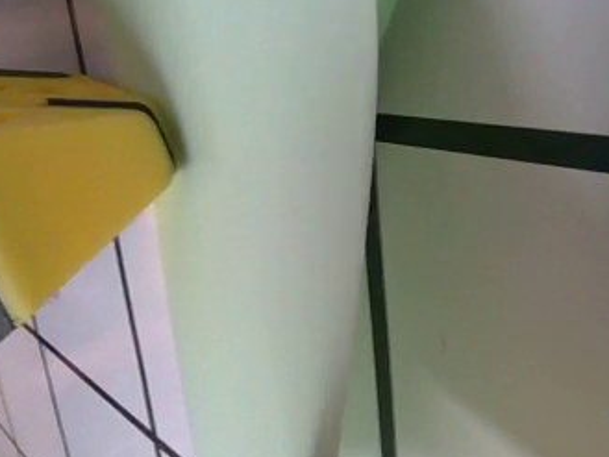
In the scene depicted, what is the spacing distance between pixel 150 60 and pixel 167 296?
56 mm

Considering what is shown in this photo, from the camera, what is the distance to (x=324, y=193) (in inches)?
4.33

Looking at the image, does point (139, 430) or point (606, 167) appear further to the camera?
point (139, 430)

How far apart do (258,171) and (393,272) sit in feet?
0.099

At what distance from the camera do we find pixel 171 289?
0.550ft

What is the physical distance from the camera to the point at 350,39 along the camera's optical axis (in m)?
0.097

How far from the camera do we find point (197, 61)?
0.429 ft

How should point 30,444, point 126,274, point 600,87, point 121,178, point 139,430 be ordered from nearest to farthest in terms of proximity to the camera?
point 600,87, point 121,178, point 126,274, point 139,430, point 30,444

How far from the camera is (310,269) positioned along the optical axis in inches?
4.65

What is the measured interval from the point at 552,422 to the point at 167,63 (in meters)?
0.093

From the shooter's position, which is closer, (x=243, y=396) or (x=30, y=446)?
(x=243, y=396)

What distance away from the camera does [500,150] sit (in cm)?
8.7

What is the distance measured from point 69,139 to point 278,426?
0.218 ft

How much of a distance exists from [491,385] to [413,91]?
4.1cm

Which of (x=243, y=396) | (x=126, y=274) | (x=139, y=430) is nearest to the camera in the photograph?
(x=243, y=396)

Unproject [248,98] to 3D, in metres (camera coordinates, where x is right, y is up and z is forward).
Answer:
(-0.009, 0.021, 0.120)

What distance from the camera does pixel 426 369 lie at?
10.9cm

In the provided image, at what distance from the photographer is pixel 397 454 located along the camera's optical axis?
0.397 feet

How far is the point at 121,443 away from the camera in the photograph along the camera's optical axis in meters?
0.241

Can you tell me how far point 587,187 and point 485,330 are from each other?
26mm

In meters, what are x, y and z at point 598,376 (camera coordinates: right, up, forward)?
(0.034, -0.017, 0.085)

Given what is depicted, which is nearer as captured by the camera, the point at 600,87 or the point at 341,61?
the point at 600,87

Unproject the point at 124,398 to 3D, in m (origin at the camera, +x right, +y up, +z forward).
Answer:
(-0.055, -0.053, 0.224)
